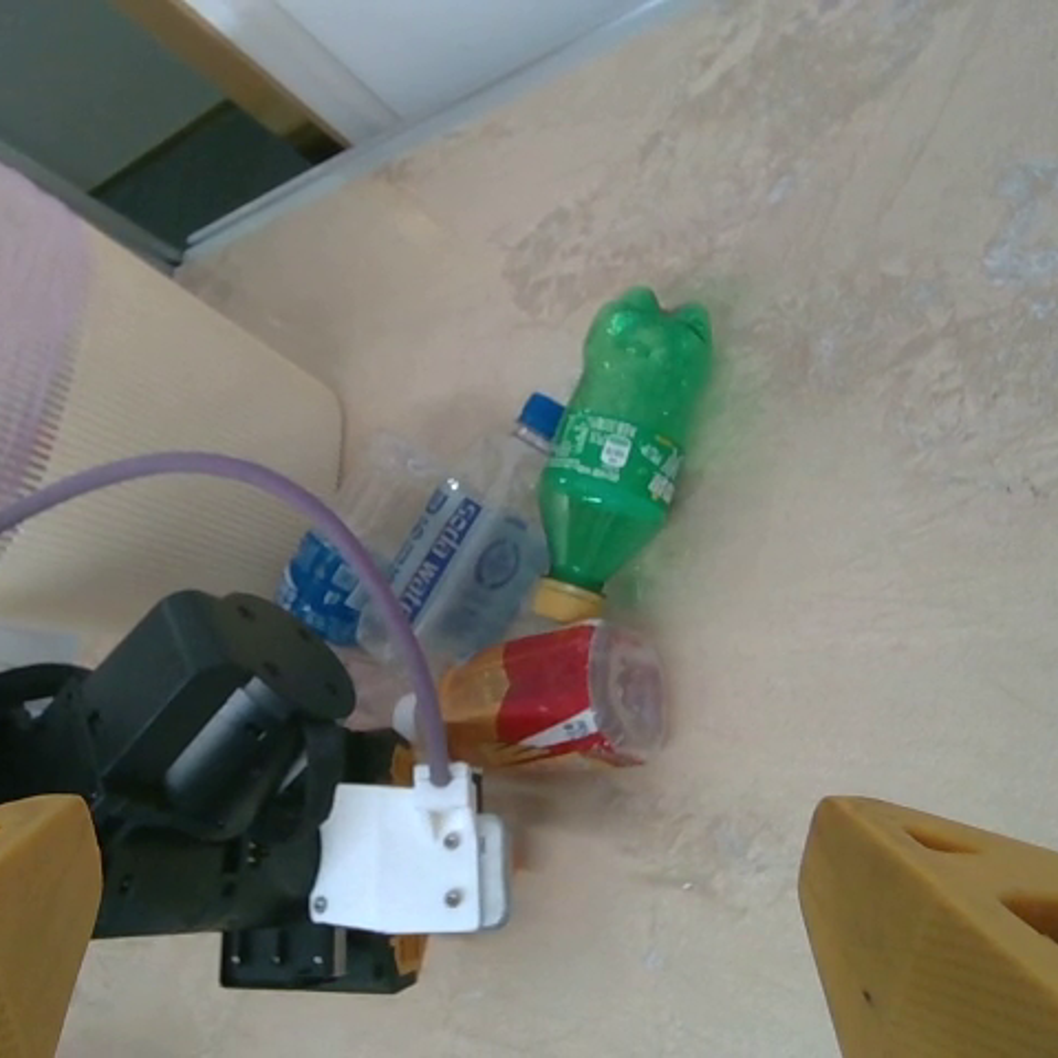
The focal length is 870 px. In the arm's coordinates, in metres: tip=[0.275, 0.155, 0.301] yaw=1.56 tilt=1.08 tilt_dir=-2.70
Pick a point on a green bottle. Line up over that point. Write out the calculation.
Green bottle: at (611, 472)
Going straight down, the gripper lands at: (994, 909)
Error right in the picture ≈ -0.098 m
Error up in the picture ≈ 0.178 m
Picture right, in the arm's axes = (cos(yaw), sin(yaw)) = (cos(1.56), sin(1.56)) = (0.011, 1.000)
Picture up, in the arm's axes = (-sin(yaw), cos(yaw)) = (-1.000, 0.011)
Move = error right × picture right + error up × picture up = -0.098 × (0.011, 1.000) + 0.178 × (-1.000, 0.011) = (-0.179, -0.096) m
Target = tip + move = (0.275, 0.155) + (-0.179, -0.096) = (0.096, 0.059) m
Distance to move = √((-0.179)² + (-0.096)²) = 0.203 m
Already lined up (within 0.02 m)? 0.203 ≥ 0.02, so no
